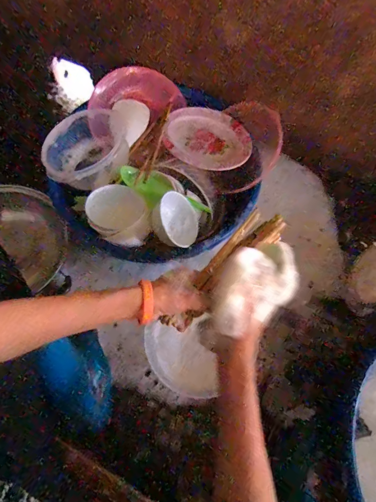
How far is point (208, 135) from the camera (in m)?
0.69
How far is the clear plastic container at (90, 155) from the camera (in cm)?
68.7
